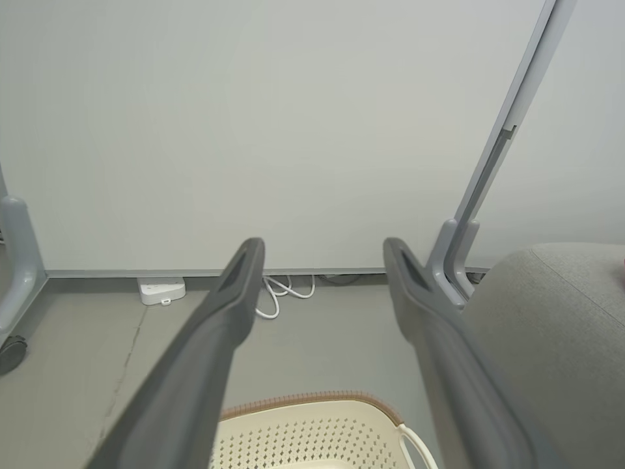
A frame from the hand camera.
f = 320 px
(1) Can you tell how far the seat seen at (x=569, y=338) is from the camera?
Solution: 43.2 centimeters
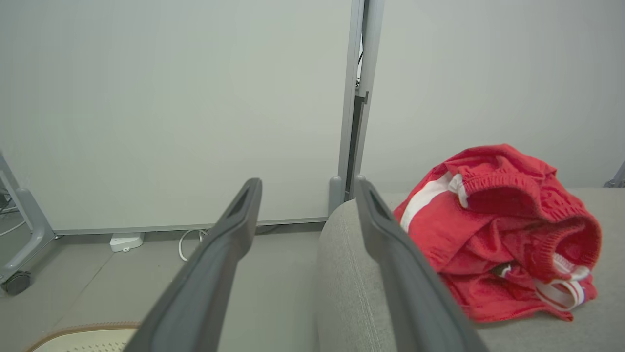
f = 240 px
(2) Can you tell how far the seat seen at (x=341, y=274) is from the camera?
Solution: 34.3 centimeters
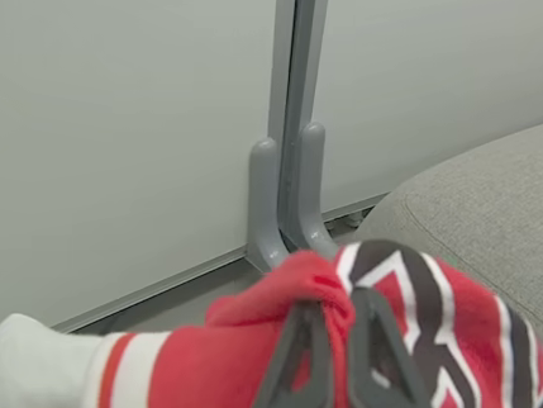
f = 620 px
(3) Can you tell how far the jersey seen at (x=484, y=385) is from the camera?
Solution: 10.6 centimeters
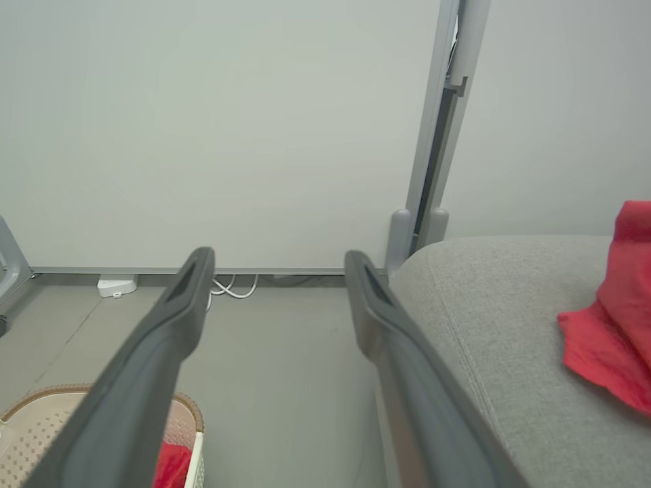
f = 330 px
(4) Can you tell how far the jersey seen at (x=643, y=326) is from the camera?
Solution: 24.6 centimeters
